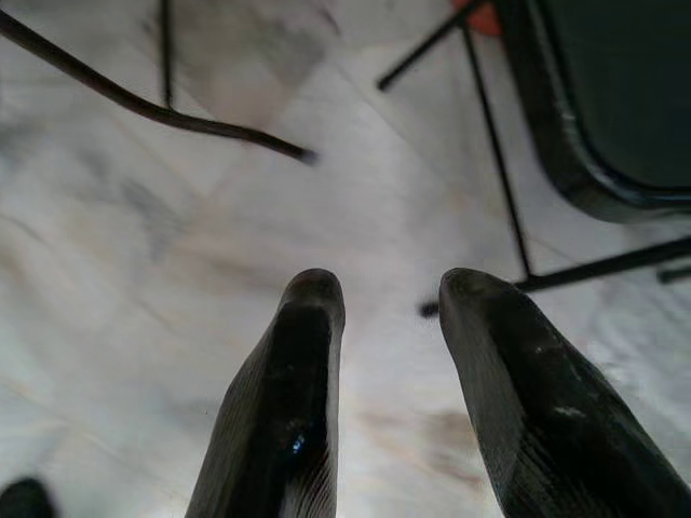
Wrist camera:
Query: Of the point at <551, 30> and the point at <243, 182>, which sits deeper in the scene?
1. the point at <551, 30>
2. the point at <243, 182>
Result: 2.
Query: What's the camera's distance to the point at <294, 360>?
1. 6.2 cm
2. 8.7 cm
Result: 1.
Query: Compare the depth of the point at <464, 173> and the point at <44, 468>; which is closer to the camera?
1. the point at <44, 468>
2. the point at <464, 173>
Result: 1.
